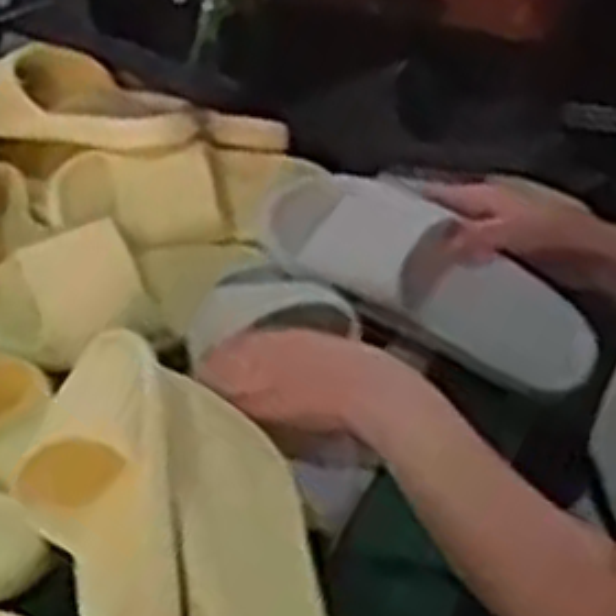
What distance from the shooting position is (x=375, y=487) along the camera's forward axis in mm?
965

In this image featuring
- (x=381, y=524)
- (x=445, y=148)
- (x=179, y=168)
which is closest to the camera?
(x=381, y=524)

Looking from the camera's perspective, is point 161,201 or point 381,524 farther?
point 161,201

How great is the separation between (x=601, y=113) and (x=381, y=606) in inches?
32.33

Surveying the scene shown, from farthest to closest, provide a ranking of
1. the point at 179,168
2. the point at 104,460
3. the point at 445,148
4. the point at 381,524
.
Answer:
1. the point at 445,148
2. the point at 179,168
3. the point at 381,524
4. the point at 104,460

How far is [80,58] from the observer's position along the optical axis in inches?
52.07

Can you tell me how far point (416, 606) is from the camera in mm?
978

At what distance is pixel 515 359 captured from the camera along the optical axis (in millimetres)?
1186

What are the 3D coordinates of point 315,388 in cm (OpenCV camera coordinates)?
(0.5, 5.3, 98.0)

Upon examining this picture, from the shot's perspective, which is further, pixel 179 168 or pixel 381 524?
pixel 179 168

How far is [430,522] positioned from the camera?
0.95m

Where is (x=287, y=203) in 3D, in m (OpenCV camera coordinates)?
(-0.017, -0.086, 1.228)

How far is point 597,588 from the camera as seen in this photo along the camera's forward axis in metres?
0.89

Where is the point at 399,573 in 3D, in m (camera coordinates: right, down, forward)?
(0.060, 0.174, 0.976)

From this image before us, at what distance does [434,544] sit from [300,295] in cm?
23.4

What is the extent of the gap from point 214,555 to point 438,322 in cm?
40.1

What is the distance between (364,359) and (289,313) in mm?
134

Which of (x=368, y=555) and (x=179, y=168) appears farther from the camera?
(x=179, y=168)

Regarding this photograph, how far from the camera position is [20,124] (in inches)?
50.02

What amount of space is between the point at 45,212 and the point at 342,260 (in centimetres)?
25.1

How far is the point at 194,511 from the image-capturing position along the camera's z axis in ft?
2.71

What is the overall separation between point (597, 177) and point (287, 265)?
55.5cm

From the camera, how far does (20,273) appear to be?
115.1 centimetres
